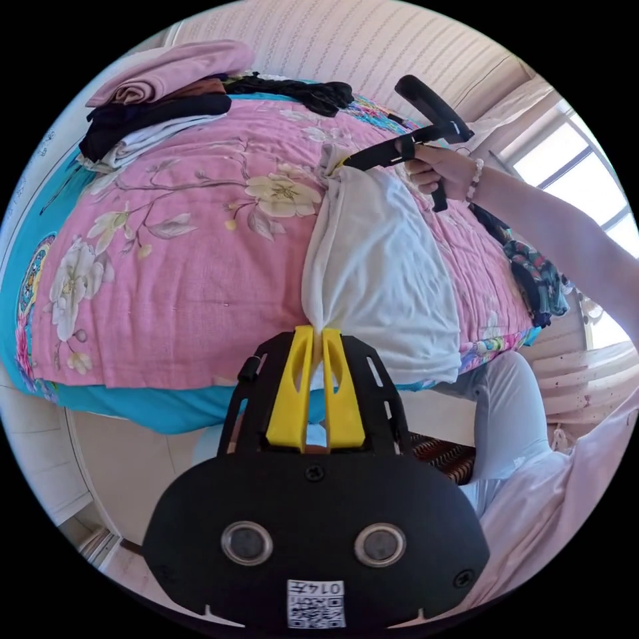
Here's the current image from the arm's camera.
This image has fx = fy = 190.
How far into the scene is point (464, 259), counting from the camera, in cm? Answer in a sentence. The z-distance from the camera to point (464, 259) is 32.1cm.
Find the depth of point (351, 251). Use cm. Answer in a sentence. The range from the camera to point (351, 251) is 18.8cm.
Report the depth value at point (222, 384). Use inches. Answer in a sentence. From the viewpoint of this photo, point (222, 384) is 5.9in away.
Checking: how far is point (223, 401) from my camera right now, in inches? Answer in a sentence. Point (223, 401) sits 6.3in from the camera.
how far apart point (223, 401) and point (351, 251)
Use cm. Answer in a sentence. The 3D distance between point (223, 401) and point (351, 251) comes to 20.1cm.
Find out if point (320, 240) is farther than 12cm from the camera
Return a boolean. True
